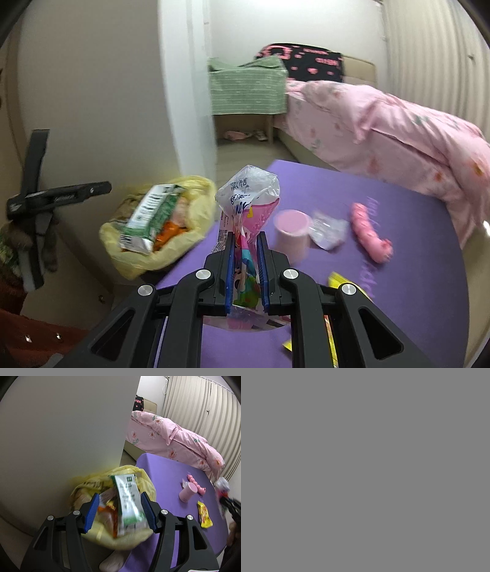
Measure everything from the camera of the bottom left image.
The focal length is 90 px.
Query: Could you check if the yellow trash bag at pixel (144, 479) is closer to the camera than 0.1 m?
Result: No
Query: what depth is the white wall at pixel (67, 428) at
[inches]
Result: ~5.9 in
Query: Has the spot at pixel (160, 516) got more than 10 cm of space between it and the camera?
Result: No
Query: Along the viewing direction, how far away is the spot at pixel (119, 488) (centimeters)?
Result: ~21.7 cm
